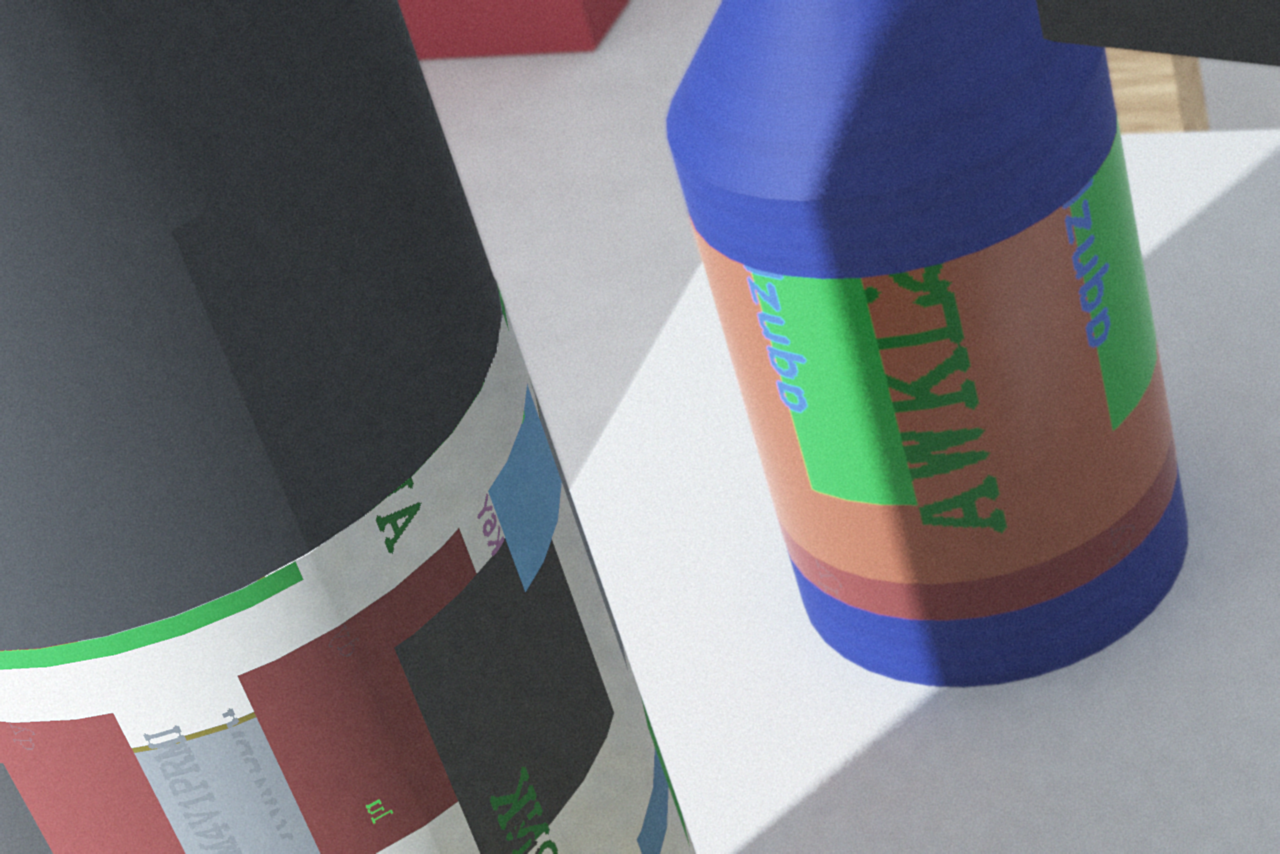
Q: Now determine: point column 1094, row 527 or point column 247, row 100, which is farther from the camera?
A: Point column 1094, row 527.
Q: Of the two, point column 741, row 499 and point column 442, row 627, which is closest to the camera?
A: Point column 442, row 627.
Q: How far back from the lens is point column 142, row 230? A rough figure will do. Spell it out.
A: Eight inches.
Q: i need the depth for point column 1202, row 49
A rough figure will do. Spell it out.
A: Thirteen inches.
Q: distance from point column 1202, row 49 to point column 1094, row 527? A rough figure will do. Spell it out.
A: Four inches.
